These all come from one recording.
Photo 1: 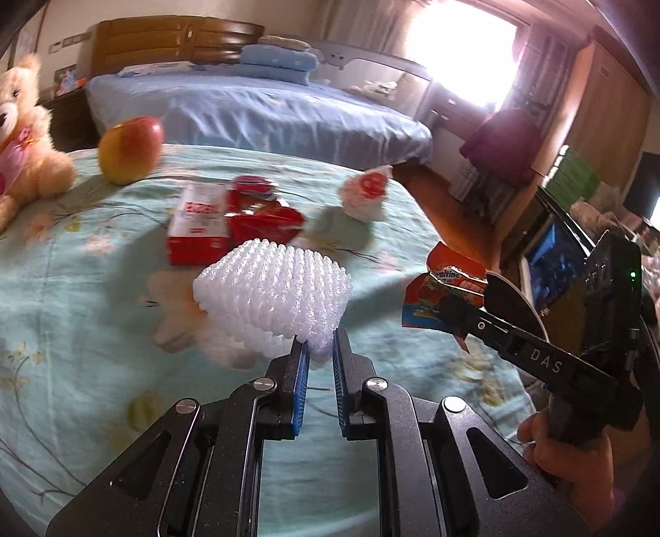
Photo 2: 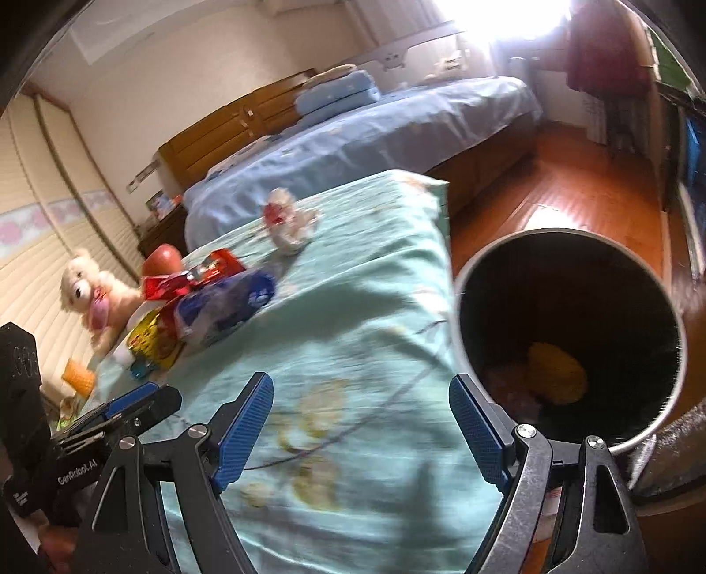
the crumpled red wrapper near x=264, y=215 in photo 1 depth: 0.18m
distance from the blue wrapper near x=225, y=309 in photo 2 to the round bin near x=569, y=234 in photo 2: 0.32m
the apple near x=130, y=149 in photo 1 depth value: 0.20m
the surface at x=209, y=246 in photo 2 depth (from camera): 0.47m
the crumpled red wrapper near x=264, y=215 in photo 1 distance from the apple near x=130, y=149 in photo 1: 0.20m
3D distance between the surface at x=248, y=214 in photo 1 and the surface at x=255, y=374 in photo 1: 0.12m
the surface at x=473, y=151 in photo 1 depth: 1.74m
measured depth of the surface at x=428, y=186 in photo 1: 2.08m
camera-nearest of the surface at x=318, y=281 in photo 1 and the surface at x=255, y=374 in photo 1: the surface at x=318, y=281 in photo 1
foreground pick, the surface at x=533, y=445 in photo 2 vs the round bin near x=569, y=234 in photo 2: the surface at x=533, y=445 in photo 2
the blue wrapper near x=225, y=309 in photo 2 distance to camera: 0.22m
